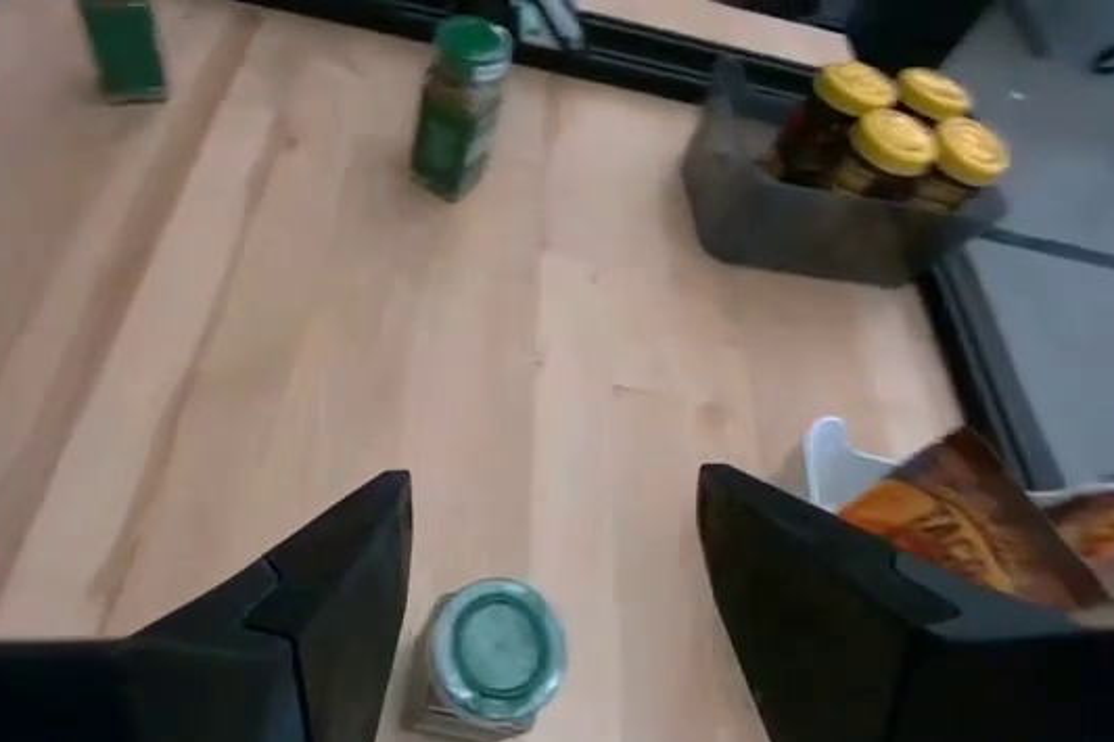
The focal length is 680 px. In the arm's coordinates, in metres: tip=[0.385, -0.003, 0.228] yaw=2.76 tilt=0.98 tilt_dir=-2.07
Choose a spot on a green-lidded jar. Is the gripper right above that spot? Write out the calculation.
Green-lidded jar: at (471, 42)
Going straight down, the gripper lands at: (443, 668)
Offset right in the picture ~ 0.001 m
Offset up in the picture ~ 0.336 m
Picture right, in the arm's axes = (cos(yaw), sin(yaw)) = (cos(2.76), sin(2.76)) = (-0.928, 0.372)
Picture up, in the arm's axes = (-sin(yaw), cos(yaw)) = (-0.372, -0.928)
Move = offset right * picture right + offset up * picture up = 0.001 * (-0.928, 0.372) + 0.336 * (-0.372, -0.928) = (-0.126, -0.311) m
New position = tip + move = (0.385, -0.003) + (-0.126, -0.311) = (0.259, -0.314) m
Distance to move = sqrt((-0.126)**2 + (-0.311)**2) = 0.336 m
Lined up (within 0.02 m)? 0.336 >= 0.02, so no
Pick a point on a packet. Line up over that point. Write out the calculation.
Packet: at (954, 513)
Going straight down, the gripper lands at: (443, 668)
Offset right in the picture ~ 0.225 m
Offset up in the picture ~ 0.075 m
Picture right, in the arm's axes = (cos(yaw), sin(yaw)) = (cos(2.76), sin(2.76)) = (-0.928, 0.372)
Picture up, in the arm's axes = (-sin(yaw), cos(yaw)) = (-0.372, -0.928)
Move = offset right * picture right + offset up * picture up = 0.225 * (-0.928, 0.372) + 0.075 * (-0.372, -0.928) = (-0.237, 0.014) m
New position = tip + move = (0.385, -0.003) + (-0.237, 0.014) = (0.148, 0.011) m
Distance to move = sqrt((-0.237)**2 + 0.014**2) = 0.237 m
Lined up before moving (within 0.02 m)? 0.237 >= 0.02, so no
